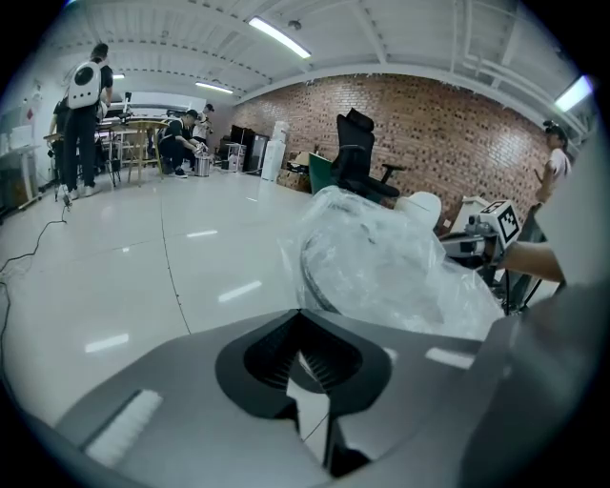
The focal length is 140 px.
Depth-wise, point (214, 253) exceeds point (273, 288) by 6.7 cm.
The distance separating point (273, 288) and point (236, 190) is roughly 145.8 cm.
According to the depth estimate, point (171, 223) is 60.2 cm from the camera.
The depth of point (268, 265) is 54.0 cm.
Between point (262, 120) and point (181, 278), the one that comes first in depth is point (181, 278).
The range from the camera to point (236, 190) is 152.1 cm.
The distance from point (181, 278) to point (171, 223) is 44.5 cm.
